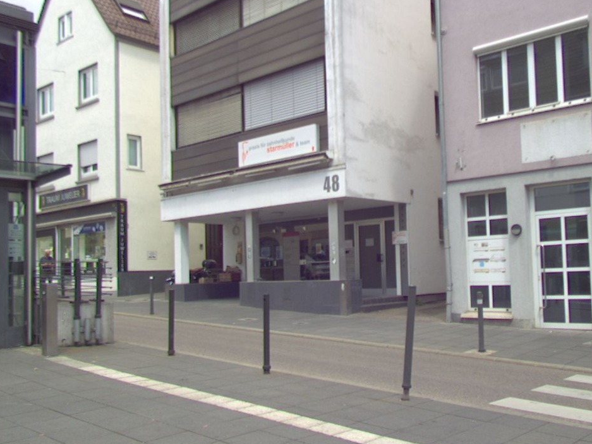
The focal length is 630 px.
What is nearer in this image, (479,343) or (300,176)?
(479,343)

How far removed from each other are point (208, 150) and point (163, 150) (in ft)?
7.88

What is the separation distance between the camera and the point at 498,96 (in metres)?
14.9

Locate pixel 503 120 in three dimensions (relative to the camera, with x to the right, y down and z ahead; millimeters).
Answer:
(4231, -2015, 12620)

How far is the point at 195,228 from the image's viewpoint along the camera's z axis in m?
25.5

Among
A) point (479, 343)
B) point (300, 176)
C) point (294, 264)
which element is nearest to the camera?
point (479, 343)

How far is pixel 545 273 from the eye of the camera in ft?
39.2

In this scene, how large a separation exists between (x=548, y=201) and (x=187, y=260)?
11.5 m

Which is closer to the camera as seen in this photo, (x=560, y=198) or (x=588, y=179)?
(x=588, y=179)

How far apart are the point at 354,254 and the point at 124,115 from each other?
1041 centimetres

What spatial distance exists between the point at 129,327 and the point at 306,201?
5.36 m

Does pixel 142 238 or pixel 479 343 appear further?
pixel 142 238

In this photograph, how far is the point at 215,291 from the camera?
20.9 meters

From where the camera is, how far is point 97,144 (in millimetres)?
24212

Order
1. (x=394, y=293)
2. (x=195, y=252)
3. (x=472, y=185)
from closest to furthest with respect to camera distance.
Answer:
(x=472, y=185) → (x=394, y=293) → (x=195, y=252)

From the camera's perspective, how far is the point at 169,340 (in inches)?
443

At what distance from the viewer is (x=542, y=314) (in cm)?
1215

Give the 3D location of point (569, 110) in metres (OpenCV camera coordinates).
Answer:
(5.19, -2.05, 11.71)

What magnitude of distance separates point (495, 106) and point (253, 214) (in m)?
7.28

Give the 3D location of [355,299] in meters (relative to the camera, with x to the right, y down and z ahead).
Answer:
(1.48, 1.85, 15.54)

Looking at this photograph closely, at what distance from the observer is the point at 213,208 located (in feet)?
62.6

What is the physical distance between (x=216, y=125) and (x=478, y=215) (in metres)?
9.19

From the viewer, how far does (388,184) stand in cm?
1680
